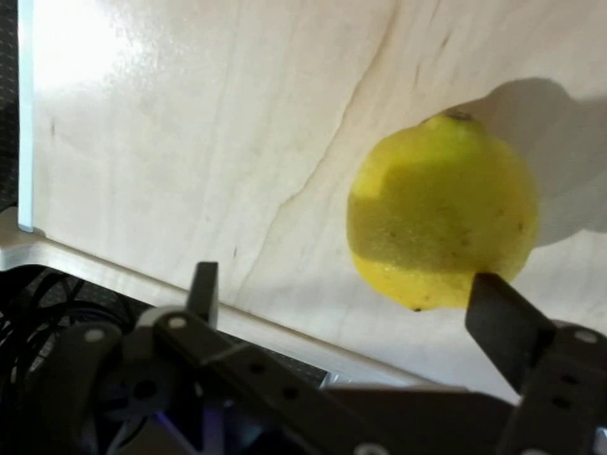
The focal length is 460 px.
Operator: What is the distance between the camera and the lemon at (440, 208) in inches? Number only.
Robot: 6.2
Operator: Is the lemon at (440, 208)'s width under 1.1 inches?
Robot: no
